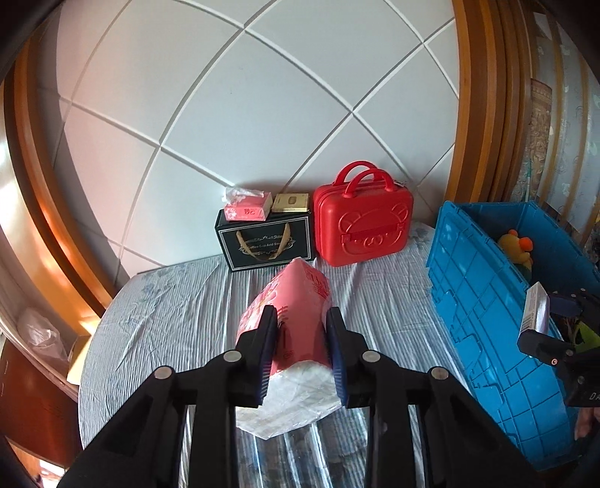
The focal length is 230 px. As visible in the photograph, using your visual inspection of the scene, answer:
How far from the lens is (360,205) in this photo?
0.584 meters

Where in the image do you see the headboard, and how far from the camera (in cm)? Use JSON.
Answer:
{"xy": [263, 94], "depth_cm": 53.1}

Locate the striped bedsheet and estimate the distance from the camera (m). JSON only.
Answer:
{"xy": [169, 300], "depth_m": 0.660}

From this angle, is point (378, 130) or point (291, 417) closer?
point (291, 417)

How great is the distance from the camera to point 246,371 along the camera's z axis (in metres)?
0.077

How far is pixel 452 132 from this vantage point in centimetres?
70.0

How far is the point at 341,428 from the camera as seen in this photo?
0.364 meters

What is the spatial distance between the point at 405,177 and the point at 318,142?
389 millimetres

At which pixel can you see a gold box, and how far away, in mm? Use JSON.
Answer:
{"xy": [291, 203], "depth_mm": 666}

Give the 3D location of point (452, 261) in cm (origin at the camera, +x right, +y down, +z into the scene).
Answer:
(31.7, 1.6, 40.1)

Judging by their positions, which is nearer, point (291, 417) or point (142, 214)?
point (291, 417)

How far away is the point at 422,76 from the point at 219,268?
100.0cm

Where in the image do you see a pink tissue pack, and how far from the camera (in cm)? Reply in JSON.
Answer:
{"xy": [296, 300], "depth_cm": 13.7}

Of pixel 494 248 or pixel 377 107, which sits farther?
pixel 377 107

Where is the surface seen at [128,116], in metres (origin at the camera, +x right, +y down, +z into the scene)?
(-0.507, -0.405, 0.446)

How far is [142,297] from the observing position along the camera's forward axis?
675mm

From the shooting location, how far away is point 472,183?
74.1cm

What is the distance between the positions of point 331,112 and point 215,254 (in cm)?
63.5

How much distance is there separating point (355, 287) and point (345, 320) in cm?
12.2

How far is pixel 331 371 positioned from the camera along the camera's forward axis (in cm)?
9.5

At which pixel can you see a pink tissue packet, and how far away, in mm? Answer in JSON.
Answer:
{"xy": [248, 208], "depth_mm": 596}

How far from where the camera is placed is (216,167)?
63.5cm
